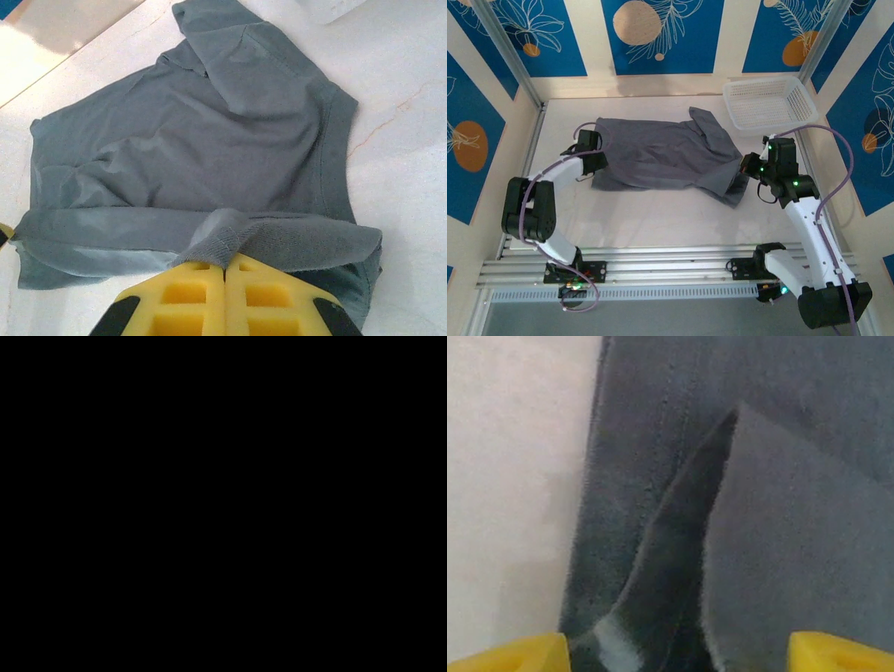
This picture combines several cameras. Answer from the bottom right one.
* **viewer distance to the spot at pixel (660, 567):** 0.138 metres.
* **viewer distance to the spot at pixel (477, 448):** 0.140 metres.
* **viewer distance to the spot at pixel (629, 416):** 0.143 metres.
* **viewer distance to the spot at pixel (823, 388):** 0.149 metres.
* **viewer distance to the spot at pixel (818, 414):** 0.148 metres.
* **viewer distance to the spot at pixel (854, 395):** 0.149 metres.
